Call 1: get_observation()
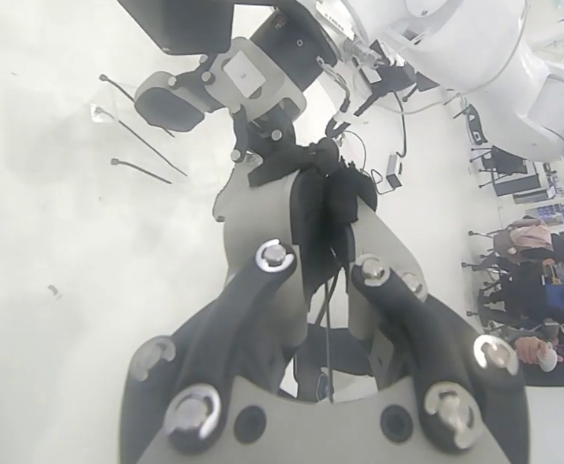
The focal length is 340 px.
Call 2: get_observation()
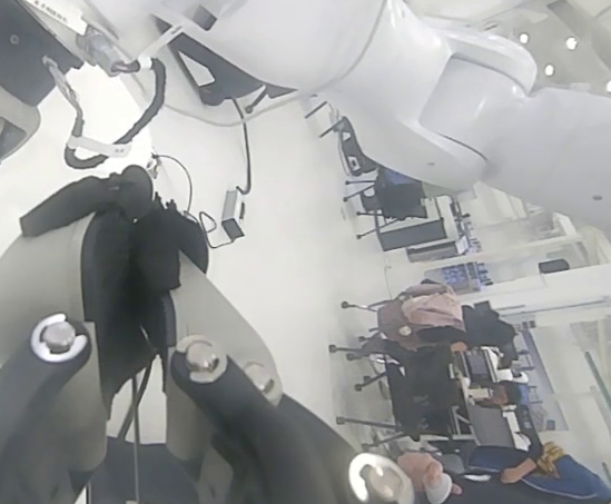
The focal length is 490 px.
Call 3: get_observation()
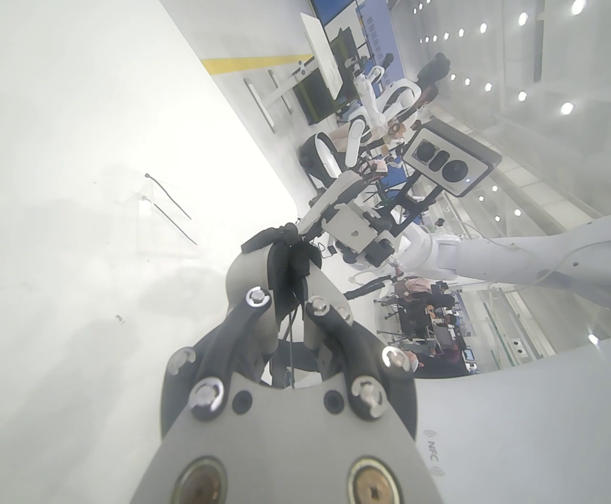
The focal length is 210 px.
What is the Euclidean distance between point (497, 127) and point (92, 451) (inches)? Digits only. 268.9
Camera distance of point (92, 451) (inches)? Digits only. 8.1
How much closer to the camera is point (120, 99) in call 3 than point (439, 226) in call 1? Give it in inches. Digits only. 101.4
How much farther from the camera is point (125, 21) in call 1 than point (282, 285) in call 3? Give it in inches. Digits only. 9.4
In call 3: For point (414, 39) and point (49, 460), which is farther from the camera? point (414, 39)
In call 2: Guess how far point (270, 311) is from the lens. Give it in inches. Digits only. 107.2
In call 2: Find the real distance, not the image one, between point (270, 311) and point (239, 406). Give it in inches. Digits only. 104.8
